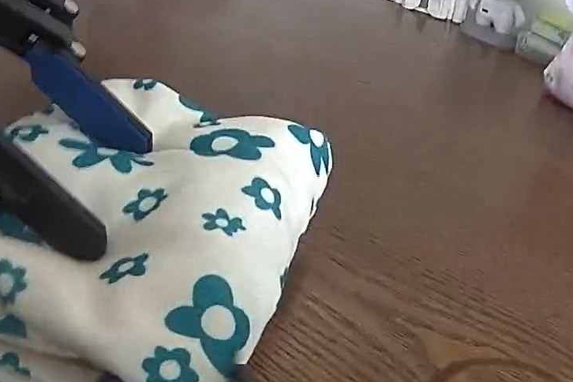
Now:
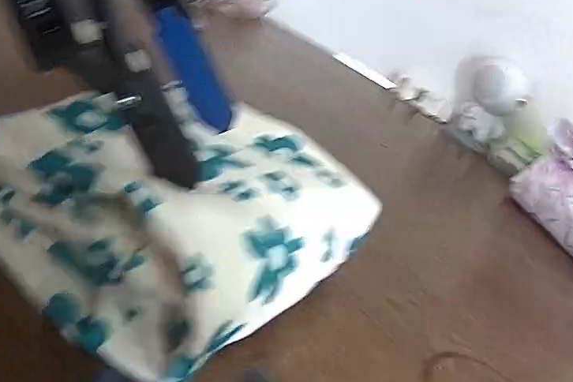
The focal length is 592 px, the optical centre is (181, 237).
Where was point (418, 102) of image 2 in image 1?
[425, 7]
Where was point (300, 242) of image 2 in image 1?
moved
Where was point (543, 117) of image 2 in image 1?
out of view
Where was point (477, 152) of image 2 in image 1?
[502, 48]
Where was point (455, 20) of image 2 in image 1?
out of view
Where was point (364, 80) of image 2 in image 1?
out of view
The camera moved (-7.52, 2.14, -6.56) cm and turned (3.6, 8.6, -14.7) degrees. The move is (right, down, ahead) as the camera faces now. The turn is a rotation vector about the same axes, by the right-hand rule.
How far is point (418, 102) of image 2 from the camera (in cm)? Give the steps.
In image 1: (425, 7)
Lens distortion: too large to triangulate
Estimated depth ≈ 78.5 cm
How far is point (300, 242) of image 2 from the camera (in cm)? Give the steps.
In image 1: it moved, so can't triangulate
Estimated depth ≈ 21.6 cm
